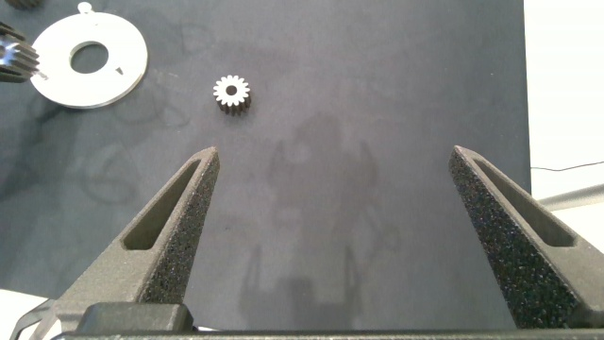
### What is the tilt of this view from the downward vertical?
17 degrees

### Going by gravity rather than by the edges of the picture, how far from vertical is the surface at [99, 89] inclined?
89 degrees

